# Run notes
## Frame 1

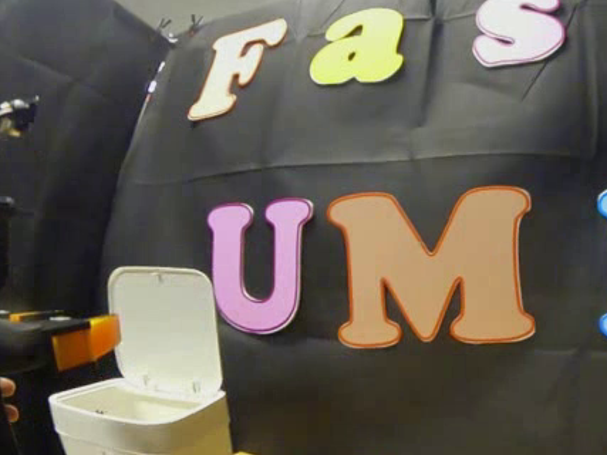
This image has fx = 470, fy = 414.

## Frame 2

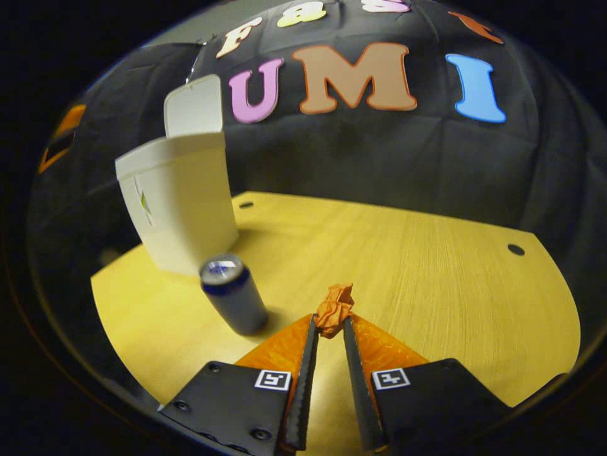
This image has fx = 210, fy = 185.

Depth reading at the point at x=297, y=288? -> 307 mm
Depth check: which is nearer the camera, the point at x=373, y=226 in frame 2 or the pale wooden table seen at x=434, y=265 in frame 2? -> the pale wooden table seen at x=434, y=265 in frame 2
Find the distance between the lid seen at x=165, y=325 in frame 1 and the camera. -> 626 mm
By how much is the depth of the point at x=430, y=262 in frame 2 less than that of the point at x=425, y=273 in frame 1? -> 454 mm
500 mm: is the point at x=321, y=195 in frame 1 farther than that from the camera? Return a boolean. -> true
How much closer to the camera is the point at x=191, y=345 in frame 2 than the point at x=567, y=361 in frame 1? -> 424 mm
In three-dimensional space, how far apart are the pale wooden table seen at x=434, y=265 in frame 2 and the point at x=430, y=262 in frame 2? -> 10 mm
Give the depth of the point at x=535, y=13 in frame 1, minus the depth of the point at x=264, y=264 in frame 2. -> 474 mm
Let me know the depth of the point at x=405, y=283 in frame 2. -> 287 mm
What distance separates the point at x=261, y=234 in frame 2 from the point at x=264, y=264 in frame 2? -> 134 mm
